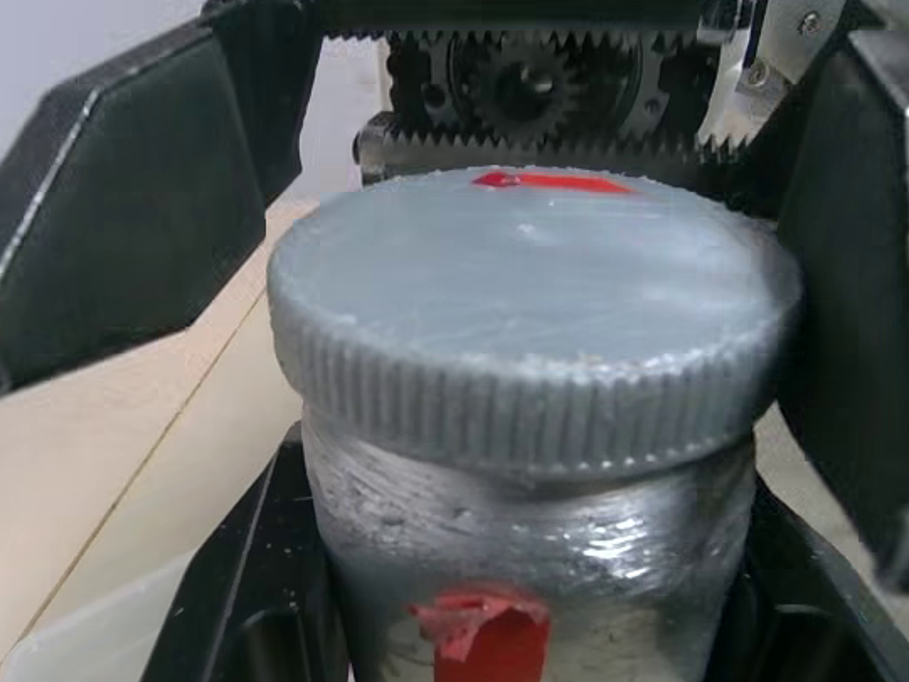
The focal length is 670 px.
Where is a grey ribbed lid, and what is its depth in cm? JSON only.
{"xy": [653, 376], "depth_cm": 4.8}
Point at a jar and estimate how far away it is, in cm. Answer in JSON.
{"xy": [489, 485], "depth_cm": 5.3}
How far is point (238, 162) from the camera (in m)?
0.084
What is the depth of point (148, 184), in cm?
6.5
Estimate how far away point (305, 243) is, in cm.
6.2
